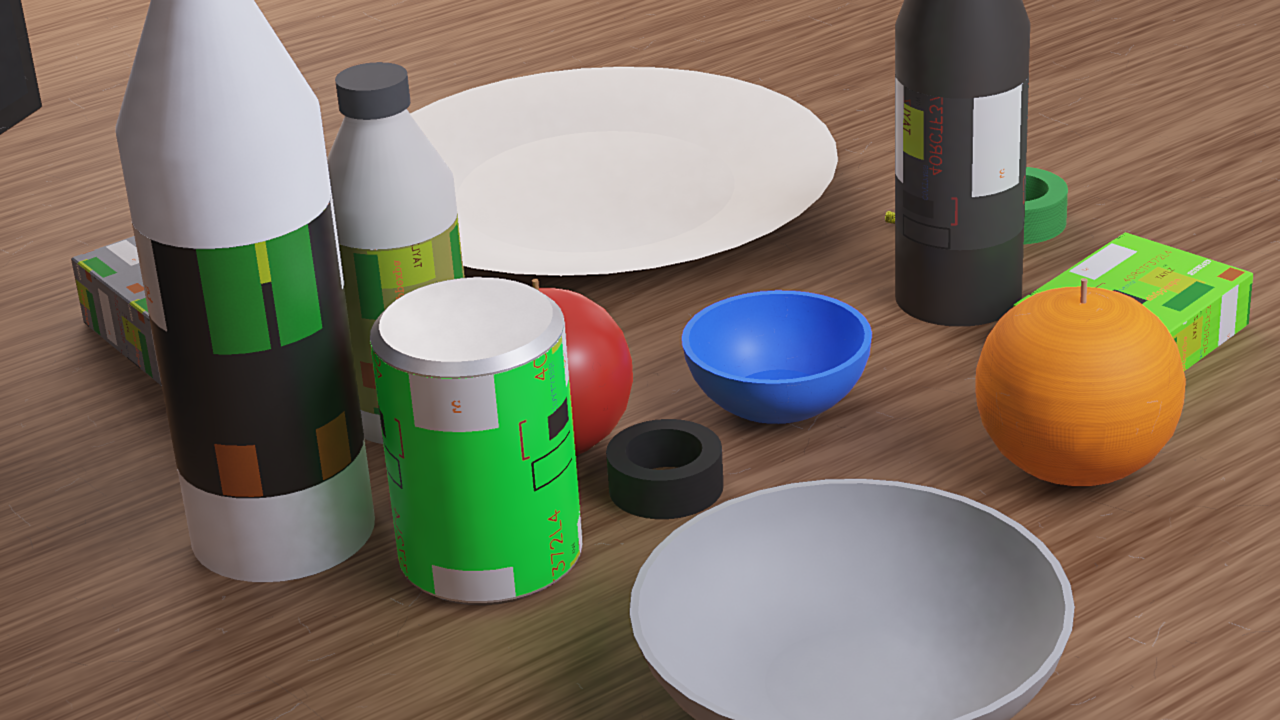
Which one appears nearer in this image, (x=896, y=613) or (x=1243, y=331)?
(x=896, y=613)

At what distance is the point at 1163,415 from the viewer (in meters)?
0.913

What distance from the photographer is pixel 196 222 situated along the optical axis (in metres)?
0.841

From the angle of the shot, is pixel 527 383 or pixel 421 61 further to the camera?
pixel 421 61

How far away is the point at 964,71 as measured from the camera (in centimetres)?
100.6

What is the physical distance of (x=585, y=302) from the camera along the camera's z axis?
0.972 metres

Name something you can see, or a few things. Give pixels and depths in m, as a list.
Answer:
- plate (623,167): 1.233 m

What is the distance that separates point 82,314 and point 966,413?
0.431m

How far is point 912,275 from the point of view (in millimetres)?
1070

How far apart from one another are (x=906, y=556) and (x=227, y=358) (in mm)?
269

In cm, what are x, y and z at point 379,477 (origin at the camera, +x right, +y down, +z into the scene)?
(-11.2, 5.0, 98.4)

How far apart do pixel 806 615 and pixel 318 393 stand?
0.207 meters

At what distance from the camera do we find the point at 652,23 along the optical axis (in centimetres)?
142.3

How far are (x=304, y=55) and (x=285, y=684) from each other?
2.074 feet

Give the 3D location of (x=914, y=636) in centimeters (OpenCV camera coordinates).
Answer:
(10.3, 10.3, 85.9)

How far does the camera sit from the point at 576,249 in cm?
115.1

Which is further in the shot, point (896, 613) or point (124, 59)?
point (124, 59)

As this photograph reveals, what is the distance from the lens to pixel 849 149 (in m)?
1.246
